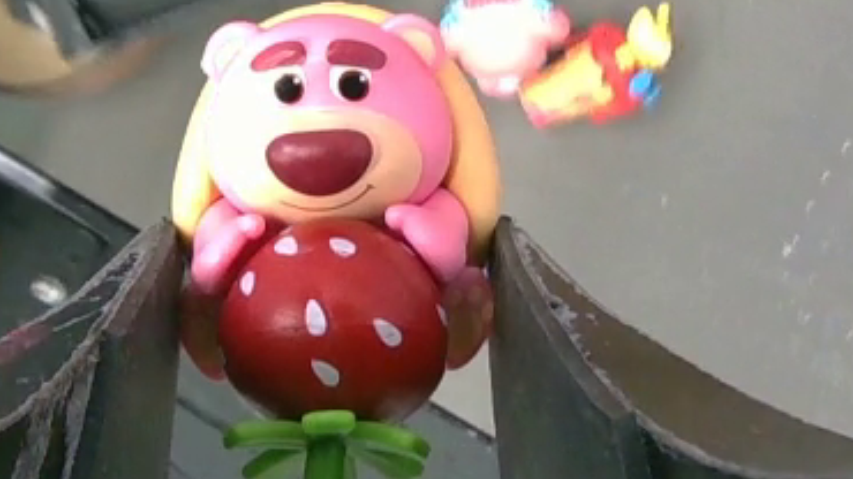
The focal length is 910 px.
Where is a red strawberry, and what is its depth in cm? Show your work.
Location: (333, 321)
Opposite edges: (220, 320), (446, 320)
Size in pixels = 446 − 220 = 226 px
Actual size ≈ 3.0 cm
Distance from the camera = focal length × actual size / size in pixels = 910 × 3.0 / 226 = 12.1 cm
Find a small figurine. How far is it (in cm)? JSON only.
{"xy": [501, 28], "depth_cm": 38.3}
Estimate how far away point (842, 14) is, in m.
0.399
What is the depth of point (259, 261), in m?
0.122
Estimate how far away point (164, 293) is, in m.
0.110
